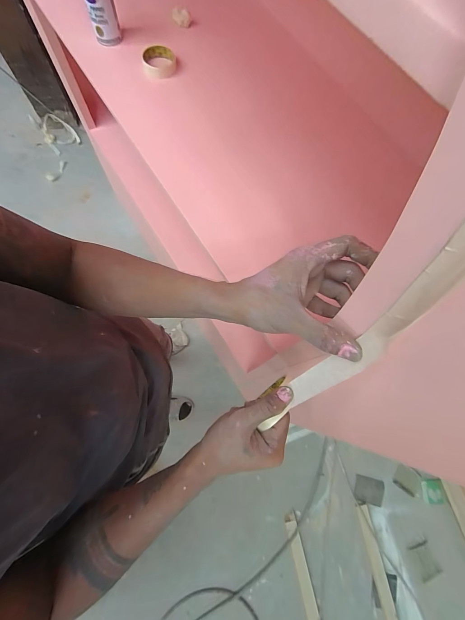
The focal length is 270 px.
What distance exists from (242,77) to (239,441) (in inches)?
40.85

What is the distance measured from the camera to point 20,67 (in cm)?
138.7

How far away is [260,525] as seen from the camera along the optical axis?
120.2cm

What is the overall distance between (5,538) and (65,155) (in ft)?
6.59

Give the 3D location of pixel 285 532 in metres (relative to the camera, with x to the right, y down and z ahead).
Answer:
(0.231, 0.971, 1.174)

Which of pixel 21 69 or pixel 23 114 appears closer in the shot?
pixel 21 69

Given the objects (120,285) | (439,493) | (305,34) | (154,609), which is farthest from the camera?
(439,493)

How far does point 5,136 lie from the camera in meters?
1.61

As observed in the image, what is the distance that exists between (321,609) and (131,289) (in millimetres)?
1575

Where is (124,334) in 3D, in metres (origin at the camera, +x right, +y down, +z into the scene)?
(-0.203, 0.046, 0.508)

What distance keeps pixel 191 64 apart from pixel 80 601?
1.17m

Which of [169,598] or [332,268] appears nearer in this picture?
[332,268]

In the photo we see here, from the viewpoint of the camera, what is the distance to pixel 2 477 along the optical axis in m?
0.21

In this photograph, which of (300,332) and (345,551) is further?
(345,551)

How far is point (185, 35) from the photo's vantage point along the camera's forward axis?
29.65 inches

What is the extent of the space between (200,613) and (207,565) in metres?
0.15

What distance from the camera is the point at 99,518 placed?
326mm

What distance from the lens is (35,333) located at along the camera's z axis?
0.27m

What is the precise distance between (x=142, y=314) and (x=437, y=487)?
5.376ft

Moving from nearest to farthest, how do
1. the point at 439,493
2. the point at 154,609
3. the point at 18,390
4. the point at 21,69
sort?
the point at 18,390, the point at 154,609, the point at 439,493, the point at 21,69

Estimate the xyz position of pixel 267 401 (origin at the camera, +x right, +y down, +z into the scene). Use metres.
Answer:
(0.039, 0.100, 0.294)

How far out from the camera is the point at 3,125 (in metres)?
1.64

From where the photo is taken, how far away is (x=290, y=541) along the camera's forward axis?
1.21 m
